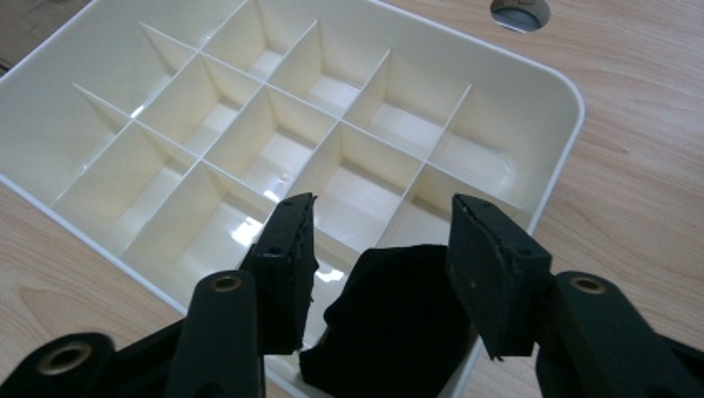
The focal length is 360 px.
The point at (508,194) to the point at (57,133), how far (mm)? 306 millimetres
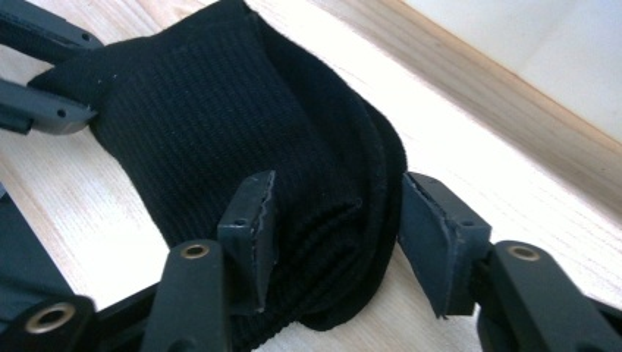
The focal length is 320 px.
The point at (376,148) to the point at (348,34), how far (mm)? 75 millimetres
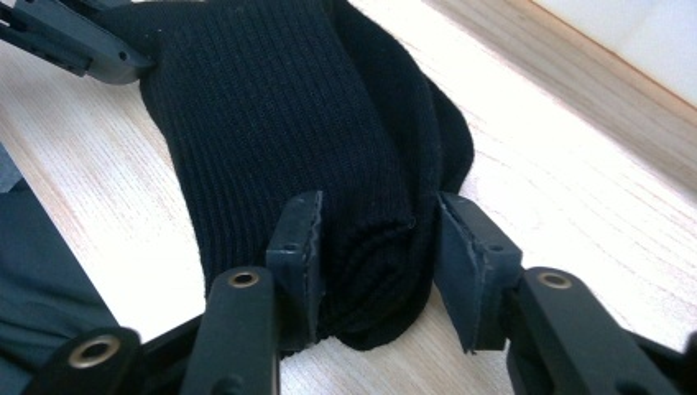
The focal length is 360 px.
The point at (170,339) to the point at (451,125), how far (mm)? 89 millimetres
